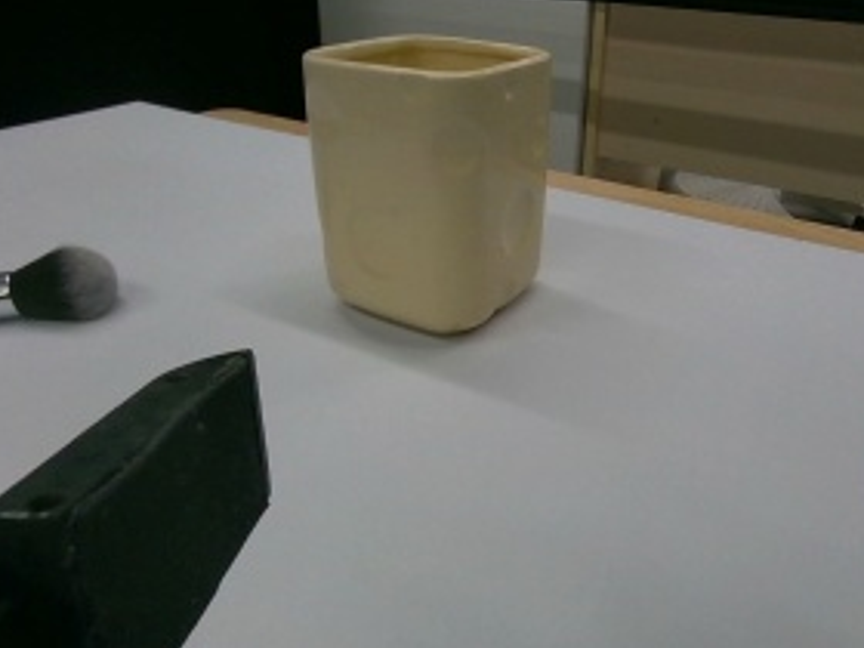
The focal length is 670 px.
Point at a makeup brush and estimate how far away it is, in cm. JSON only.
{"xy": [63, 288], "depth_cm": 28.3}
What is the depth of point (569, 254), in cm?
37.1
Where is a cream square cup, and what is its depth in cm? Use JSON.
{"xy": [424, 103], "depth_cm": 23.2}
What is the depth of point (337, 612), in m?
0.172
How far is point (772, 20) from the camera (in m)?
1.262
